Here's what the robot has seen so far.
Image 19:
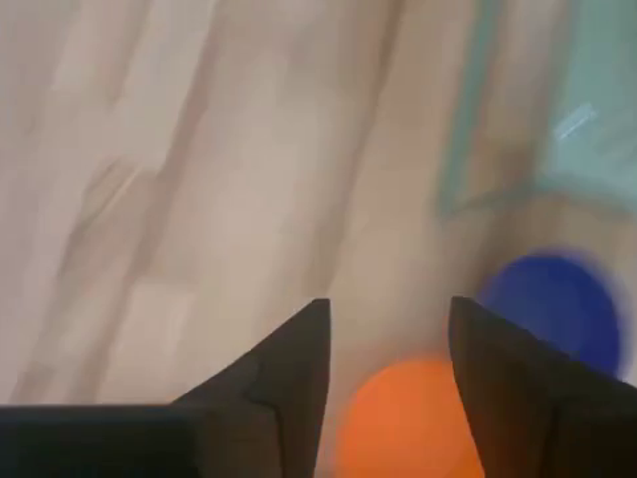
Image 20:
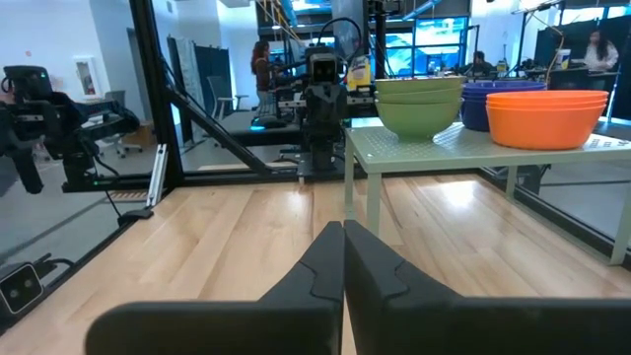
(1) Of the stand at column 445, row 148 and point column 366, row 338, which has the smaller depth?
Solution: point column 366, row 338
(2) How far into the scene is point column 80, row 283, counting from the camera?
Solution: 42.1 cm
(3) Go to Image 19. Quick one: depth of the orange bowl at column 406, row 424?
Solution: 31.8 cm
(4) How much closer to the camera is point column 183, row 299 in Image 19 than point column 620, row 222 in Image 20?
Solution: 6.8 cm
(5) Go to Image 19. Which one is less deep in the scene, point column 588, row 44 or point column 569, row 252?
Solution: point column 588, row 44
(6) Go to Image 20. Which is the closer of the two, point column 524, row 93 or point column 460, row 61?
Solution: point column 524, row 93
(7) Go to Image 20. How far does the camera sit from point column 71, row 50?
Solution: 330.7 cm
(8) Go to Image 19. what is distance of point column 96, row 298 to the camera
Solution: 31.3 cm
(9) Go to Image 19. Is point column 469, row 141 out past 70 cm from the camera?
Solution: nope
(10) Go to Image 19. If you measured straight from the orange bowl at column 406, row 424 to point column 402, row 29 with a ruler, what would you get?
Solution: 30.9 cm
